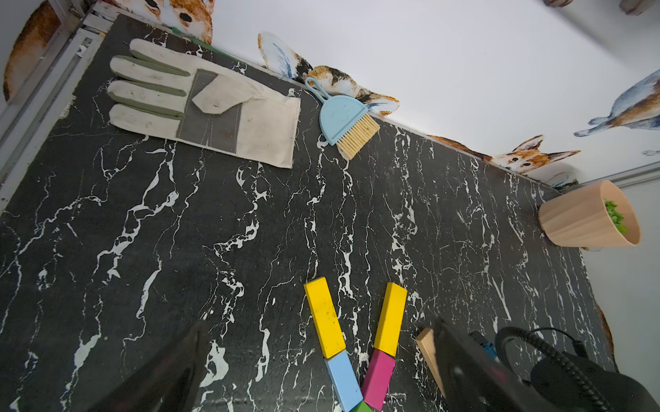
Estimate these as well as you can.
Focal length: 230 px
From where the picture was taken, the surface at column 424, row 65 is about 40 cm away.
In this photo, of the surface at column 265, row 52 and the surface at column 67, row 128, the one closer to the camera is the surface at column 67, row 128.
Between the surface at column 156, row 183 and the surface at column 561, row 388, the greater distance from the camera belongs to the surface at column 156, row 183.
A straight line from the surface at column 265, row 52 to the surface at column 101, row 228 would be 34 cm long.
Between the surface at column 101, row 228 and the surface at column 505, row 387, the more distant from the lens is the surface at column 101, row 228.
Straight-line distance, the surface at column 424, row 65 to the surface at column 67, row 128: 51 cm.
